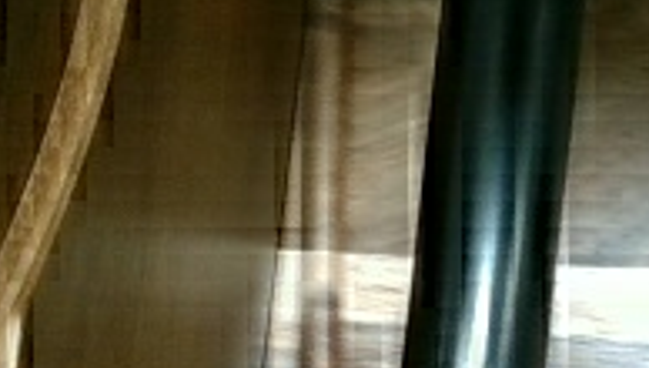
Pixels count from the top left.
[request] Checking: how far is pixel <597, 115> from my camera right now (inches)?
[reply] Around 8.2 inches.
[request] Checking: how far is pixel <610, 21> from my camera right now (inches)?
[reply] Around 8.2 inches.
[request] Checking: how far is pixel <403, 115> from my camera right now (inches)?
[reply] Around 8.6 inches.
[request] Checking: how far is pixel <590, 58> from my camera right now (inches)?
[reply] Around 8.3 inches.
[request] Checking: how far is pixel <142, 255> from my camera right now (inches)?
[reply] Around 6.6 inches.
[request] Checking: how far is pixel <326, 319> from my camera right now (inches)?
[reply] Around 8.7 inches.
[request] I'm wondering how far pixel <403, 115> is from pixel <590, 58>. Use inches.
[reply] Around 1.6 inches.
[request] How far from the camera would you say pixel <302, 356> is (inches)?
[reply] Around 8.8 inches.
